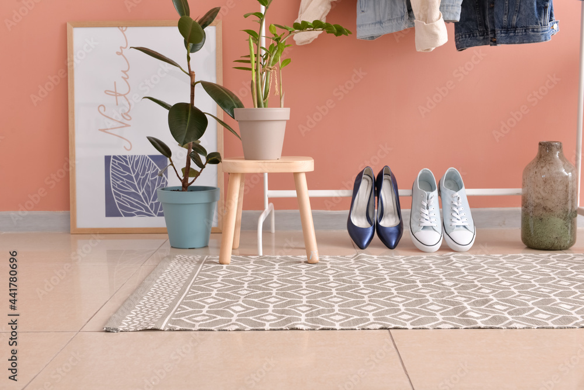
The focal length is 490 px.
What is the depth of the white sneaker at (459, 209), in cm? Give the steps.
Edges: (452, 167), (461, 251)
Real span parallel to the image plane ≈ 32.3 cm
Span in the image = √((461 − 452)² + (251 − 167)²) = 84 px
Distance = focal length × real span / span in the image = 490 × 32.3 / 84 = 188.4 cm
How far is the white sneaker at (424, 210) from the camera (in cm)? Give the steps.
Edges: (421, 170), (429, 252)
Real span parallel to the image plane ≈ 31.5 cm
Span in the image = √((429 − 421)² + (252 − 170)²) = 82 px
Distance = focal length × real span / span in the image = 490 × 31.5 / 82 = 188.2 cm
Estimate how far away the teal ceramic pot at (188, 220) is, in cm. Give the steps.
Edges: (190, 185), (190, 248)
Real span parallel to the image plane ≈ 24.5 cm
Span in the image = 248 − 185 = 63 px
Distance = focal length × real span / span in the image = 490 × 24.5 / 63 = 190.6 cm
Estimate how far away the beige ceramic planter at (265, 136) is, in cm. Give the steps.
Edges: (234, 117), (289, 117)
Real span parallel to the image plane ≈ 18.5 cm
Span in the image = 289 − 234 = 55 px
Distance = focal length × real span / span in the image = 490 × 18.5 / 55 = 164.8 cm
